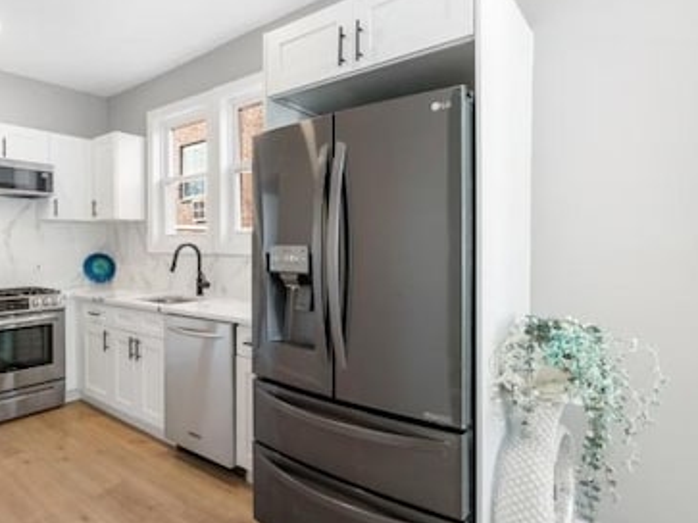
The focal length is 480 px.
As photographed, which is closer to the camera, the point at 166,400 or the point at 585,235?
the point at 585,235

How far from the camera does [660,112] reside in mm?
2014

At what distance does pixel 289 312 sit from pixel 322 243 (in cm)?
39

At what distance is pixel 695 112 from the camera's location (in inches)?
77.0

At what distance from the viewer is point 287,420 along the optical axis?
2.02 metres

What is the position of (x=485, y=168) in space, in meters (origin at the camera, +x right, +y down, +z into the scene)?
(0.43, -0.31, 1.64)

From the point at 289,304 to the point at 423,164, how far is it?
2.74 ft

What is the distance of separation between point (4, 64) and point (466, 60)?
3.82m

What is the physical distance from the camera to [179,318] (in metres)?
2.86

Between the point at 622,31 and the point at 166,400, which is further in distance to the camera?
the point at 166,400

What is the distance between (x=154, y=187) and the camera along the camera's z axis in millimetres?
4031

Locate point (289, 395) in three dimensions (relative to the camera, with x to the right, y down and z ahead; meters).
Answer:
(-0.27, 0.56, 2.04)

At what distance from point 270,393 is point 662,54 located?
6.82 ft

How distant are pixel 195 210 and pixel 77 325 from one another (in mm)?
1385

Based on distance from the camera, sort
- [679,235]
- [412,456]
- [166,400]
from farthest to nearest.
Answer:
1. [166,400]
2. [679,235]
3. [412,456]

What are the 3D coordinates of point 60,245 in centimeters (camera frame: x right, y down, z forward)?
(-272, -15, 419)

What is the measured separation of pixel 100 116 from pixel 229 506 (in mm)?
3973

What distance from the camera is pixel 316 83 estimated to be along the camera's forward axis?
2015 millimetres

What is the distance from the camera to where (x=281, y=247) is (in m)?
1.99

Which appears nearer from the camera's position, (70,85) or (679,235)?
(679,235)

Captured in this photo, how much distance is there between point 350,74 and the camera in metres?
1.92

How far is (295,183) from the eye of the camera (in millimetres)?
1949

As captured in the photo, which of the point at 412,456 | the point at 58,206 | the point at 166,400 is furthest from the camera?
the point at 58,206
